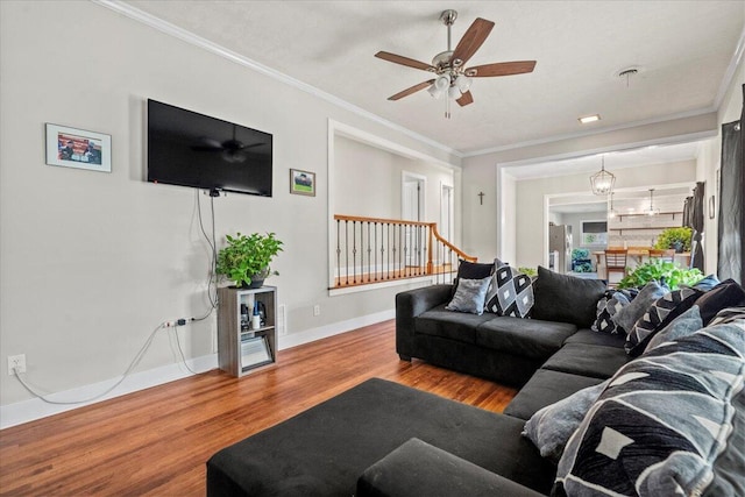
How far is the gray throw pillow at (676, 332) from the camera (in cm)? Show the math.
Endpoints: (643, 353), (700, 314)
Physical span ≈ 29.9 cm
Apparent span = √((700 − 643)² + (353 − 314)²) = 69 px
Focal length ≈ 360 px
Depth = focal length × physical span / apparent span = 360 × 29.9 / 69 = 156.0 cm
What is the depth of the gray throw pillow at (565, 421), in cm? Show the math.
Endpoints: (607, 381), (555, 459)
Physical span ≈ 28.2 cm
Apparent span = √((607 − 555)² + (459 − 381)²) = 94 px
Depth = focal length × physical span / apparent span = 360 × 28.2 / 94 = 108.0 cm
